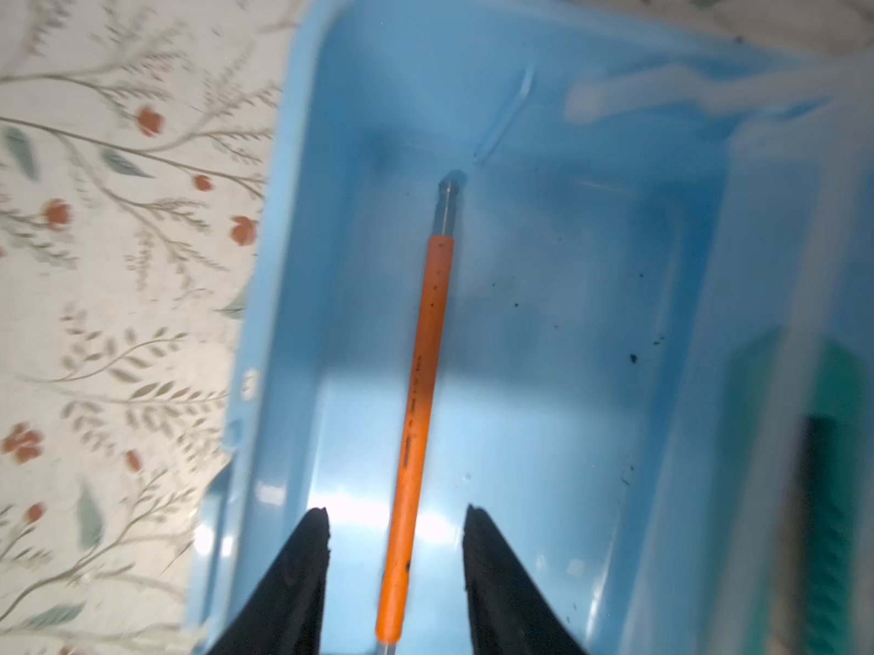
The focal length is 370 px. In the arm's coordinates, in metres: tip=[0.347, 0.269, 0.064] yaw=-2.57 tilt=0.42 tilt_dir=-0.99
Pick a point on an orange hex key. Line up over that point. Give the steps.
Orange hex key: pixel (423, 364)
Spot straight below the gripper: (394, 438)
Gap right in the image ≈ 0.011 m
Gap up in the image ≈ 0.031 m
Image right, in the arm's axes = (cos(yaw), sin(yaw)) = (cos(-2.57), sin(-2.57)) = (-0.841, -0.541)
Image up, in the arm's axes = (-sin(yaw), cos(yaw)) = (0.541, -0.841)
Move = gap right · image right + gap up · image up = 0.011 · (-0.841, -0.541) + 0.031 · (0.541, -0.841) = (0.008, -0.032) m
Goal = tip + move = (0.347, 0.269) + (0.008, -0.032) = (0.355, 0.237) m
Length of the move = √(0.008² + (-0.032)²) = 0.033 m
Lined up before the move (within 0.02 m)? 0.033 ≥ 0.02, so no
